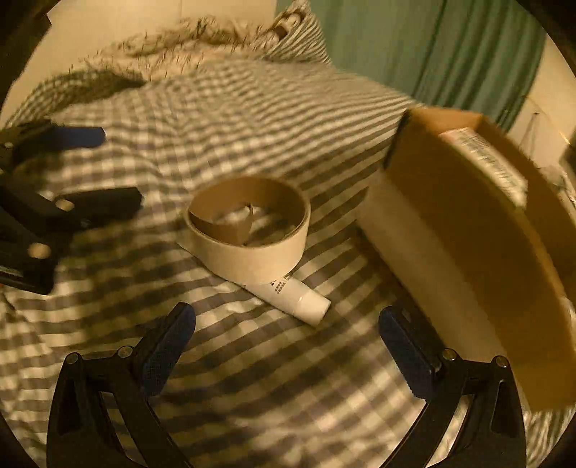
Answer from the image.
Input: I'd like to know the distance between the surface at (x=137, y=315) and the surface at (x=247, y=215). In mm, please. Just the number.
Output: 108
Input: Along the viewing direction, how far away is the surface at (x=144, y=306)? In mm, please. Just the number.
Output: 117
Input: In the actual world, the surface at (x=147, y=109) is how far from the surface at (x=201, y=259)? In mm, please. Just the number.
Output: 185
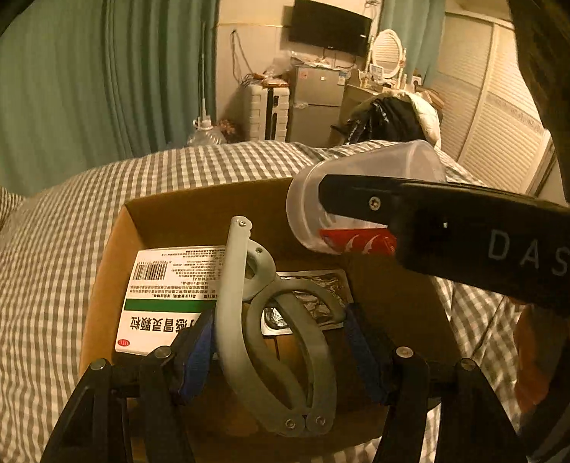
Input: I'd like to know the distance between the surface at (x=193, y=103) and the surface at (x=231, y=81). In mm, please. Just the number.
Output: 360
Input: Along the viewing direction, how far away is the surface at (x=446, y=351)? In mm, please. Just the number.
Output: 104
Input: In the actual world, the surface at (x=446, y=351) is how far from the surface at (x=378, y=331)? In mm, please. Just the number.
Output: 69
